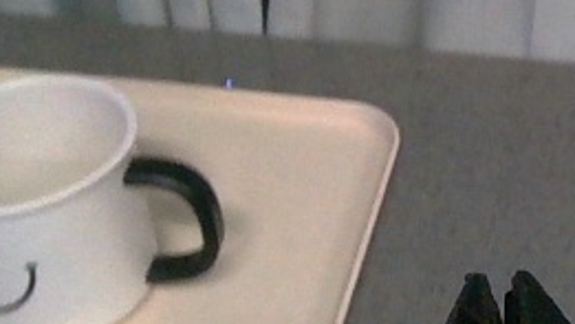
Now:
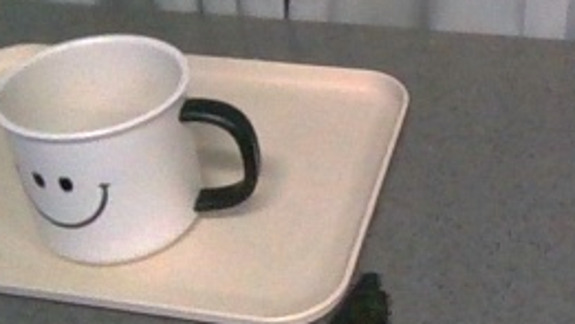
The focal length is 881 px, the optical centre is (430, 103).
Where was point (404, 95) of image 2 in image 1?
[394, 134]
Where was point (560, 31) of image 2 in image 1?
[572, 52]
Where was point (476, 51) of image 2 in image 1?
[478, 76]
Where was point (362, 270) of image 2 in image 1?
out of view
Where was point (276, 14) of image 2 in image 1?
[253, 28]
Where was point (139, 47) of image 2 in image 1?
[78, 92]
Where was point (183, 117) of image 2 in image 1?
[129, 181]
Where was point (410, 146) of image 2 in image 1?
[401, 195]
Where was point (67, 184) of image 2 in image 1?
out of view
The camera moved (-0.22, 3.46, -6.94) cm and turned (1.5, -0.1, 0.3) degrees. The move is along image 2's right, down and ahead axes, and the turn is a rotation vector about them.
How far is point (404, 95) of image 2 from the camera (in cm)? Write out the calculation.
Match in image 1: (394, 134)
Lens distortion: small
Corrected for the turn = (394, 134) rotated by (-1.5, 0.1, -0.3) degrees = (396, 157)
Disparity in y = 157 - 95 = 62 px
Pixels from centre = 157 - 103 = 54 px
Depth = (focal length * move down - pixels from centre * move ahead) / disparity = (881 * 3.46 - 54 * (-6.94)) / 62 = (3048.26 - (-374.76)) / 62 = 3423.02 / 62 = 55.2 cm
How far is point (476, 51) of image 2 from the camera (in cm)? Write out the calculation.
Match in image 1: (478, 76)
Lens distortion: small
Corrected for the turn = (478, 76) rotated by (-1.5, 0.1, -0.3) degrees = (479, 99)
Disparity in y = 99 - 51 = 48 px
Pixels from centre = 99 - 103 = -4 px
Depth = (focal length * move down - pixels from centre * move ahead) / disparity = (881 * 3.46 - (-4) * (-6.94)) / 48 = (3048.26 - 27.76) / 48 = 3020.5 / 48 = 62.9 cm
